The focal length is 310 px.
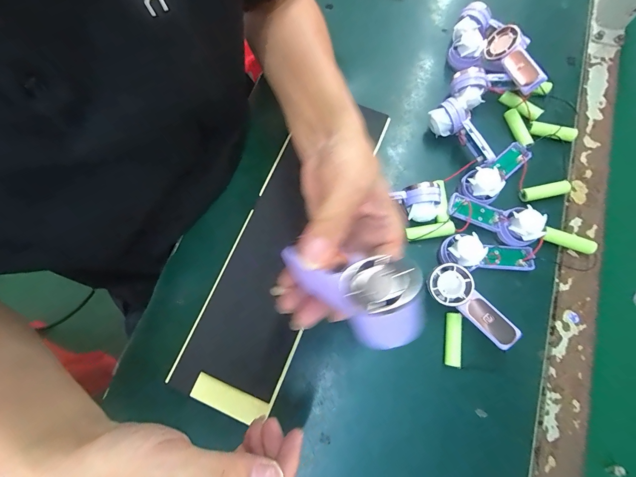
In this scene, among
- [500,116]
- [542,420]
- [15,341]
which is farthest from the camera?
[500,116]

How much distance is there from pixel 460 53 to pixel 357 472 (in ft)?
1.609

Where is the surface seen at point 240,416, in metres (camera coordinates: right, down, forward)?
(-0.073, 0.168, 0.295)

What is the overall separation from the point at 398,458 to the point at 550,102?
0.439m

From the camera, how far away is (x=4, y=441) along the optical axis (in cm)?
18.4

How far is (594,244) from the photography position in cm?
32.3

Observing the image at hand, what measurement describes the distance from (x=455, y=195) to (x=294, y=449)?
28.0 cm

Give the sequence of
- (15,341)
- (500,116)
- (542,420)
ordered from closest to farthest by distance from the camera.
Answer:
(15,341) → (542,420) → (500,116)

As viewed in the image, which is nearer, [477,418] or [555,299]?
[477,418]

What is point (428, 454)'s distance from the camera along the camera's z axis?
286 mm

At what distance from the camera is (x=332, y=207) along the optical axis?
0.202m

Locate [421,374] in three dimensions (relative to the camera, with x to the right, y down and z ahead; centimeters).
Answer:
(10.1, 13.3, 30.4)

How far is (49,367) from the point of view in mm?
251

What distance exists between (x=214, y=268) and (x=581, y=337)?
1.234ft

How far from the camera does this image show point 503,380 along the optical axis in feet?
0.980

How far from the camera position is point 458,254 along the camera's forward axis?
0.307 meters

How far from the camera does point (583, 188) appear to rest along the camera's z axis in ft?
1.168

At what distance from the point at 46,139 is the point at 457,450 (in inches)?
16.03

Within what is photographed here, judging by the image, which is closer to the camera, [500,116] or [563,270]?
[563,270]

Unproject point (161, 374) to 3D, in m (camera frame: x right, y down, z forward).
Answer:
(-0.155, 0.136, 0.311)

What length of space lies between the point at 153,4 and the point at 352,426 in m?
0.365

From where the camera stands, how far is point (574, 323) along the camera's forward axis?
0.309m

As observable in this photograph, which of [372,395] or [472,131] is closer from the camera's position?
[372,395]
